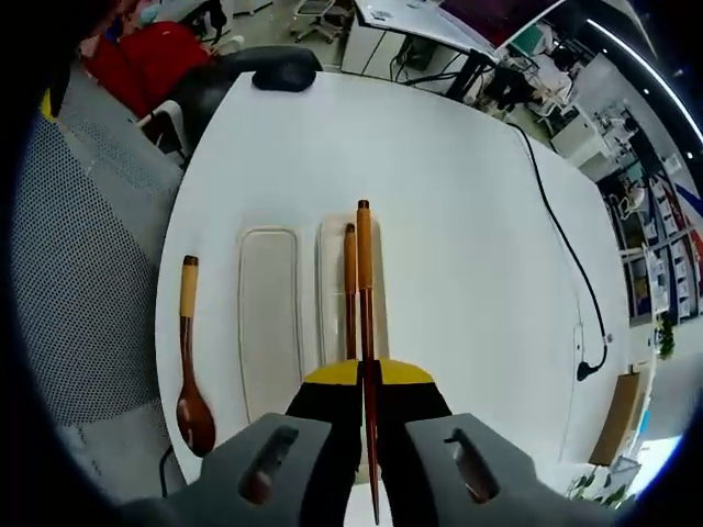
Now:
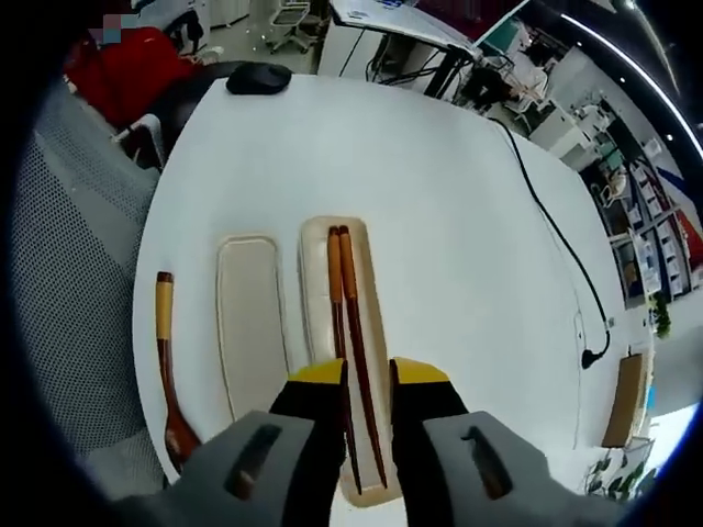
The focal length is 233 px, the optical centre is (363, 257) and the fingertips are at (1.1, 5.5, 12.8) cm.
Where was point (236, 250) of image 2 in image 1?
[259, 241]
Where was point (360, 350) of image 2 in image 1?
[369, 344]
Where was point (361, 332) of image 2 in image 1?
[372, 326]
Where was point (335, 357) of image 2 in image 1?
[346, 350]
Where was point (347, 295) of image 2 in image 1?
[361, 290]
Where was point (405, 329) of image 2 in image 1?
[411, 327]
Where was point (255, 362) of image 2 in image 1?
[270, 346]
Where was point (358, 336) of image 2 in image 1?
[368, 330]
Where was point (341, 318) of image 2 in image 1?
[353, 312]
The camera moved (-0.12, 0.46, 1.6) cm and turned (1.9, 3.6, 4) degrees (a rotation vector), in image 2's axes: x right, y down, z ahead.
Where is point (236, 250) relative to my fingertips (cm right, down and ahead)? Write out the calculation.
In image 1: (259, 241)
Lens distortion: too large to triangulate
Depth by eye ≈ 17.0 cm
Right of the camera ≈ -10.3 cm
Down from the camera ≈ -0.5 cm
From the fingertips = (right, down, depth) - fingertips = (-10.3, -0.5, 17.0) - (1.1, 5.5, 12.8) = (-11.4, -6.0, 4.2) cm
Would closing now pinch that exact spot? no
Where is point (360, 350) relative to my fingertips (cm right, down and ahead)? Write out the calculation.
In image 1: (369, 344)
Lens distortion: small
Corrected for the turn = (369, 344) rotated by (-1.9, -3.6, -4) degrees = (361, 353)
Disparity in y = 353 - 350 = 3 px, too small to triangulate
Depth by eye ≈ 16.2 cm
Right of the camera ≈ -0.2 cm
Down from the camera ≈ 6.9 cm
From the fingertips = (right, down, depth) - fingertips = (-0.2, 6.9, 16.2) - (1.1, 5.5, 12.8) = (-1.3, 1.4, 3.4) cm
Would closing now pinch that exact spot? no
